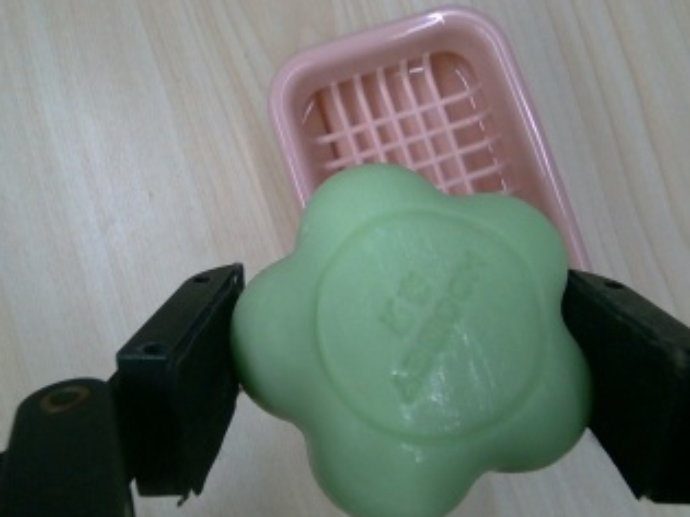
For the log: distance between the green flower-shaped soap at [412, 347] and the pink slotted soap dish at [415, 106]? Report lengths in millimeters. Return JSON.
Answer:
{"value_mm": 113}
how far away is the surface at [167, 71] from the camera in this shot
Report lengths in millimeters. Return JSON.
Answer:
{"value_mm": 189}
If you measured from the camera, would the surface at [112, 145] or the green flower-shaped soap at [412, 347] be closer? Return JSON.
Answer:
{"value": "green flower-shaped soap at [412, 347]"}
